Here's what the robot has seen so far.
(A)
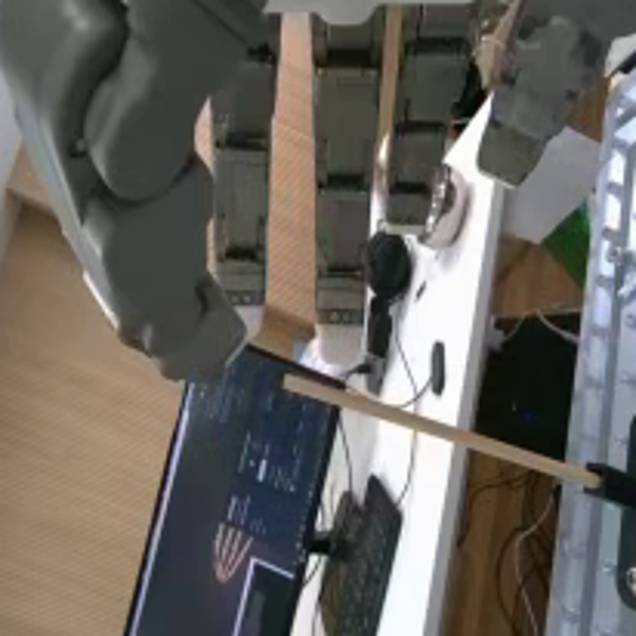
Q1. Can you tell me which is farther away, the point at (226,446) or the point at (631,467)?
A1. The point at (226,446).

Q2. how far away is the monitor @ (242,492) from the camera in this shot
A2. 0.87 m.

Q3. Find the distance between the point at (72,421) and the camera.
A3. 2.43 m.

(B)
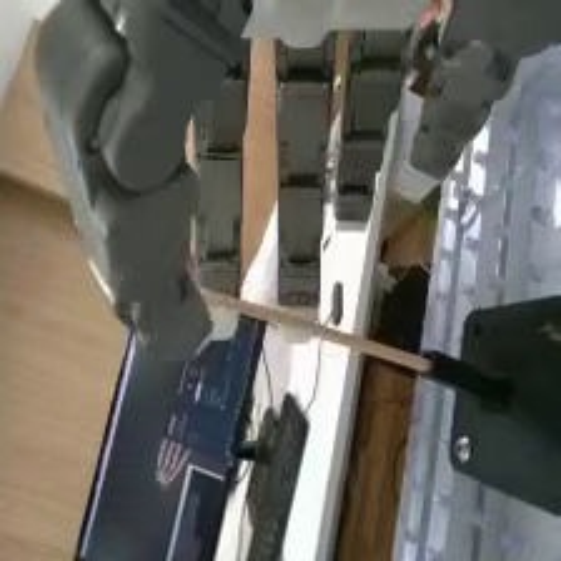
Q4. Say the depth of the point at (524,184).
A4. 0.21 m.

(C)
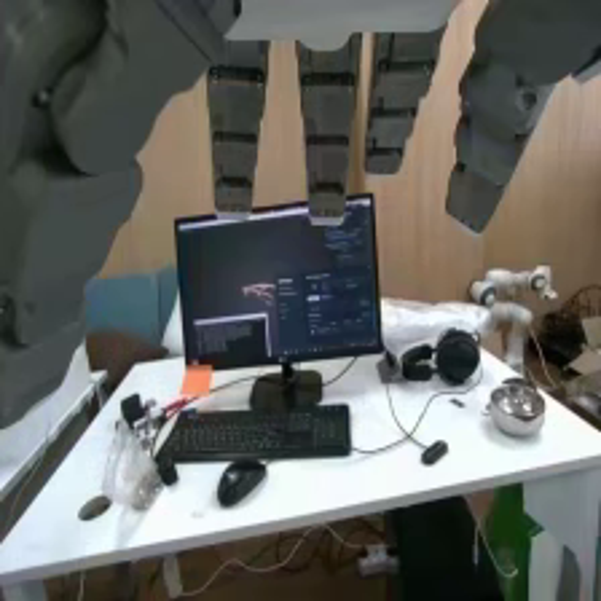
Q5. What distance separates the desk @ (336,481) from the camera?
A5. 0.73 m.

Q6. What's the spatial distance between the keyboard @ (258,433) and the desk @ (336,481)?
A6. 0.22 m.

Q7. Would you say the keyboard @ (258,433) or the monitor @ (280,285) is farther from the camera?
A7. The monitor.

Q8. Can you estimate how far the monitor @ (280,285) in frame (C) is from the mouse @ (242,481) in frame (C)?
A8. 0.41 m.

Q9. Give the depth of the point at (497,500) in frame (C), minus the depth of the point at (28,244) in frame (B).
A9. -1.03 m.

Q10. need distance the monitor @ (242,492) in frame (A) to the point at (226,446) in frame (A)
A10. 0.08 m.

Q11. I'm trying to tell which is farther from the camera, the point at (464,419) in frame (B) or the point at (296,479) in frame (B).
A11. The point at (296,479) in frame (B).

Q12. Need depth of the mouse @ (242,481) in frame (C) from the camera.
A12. 0.71 m.

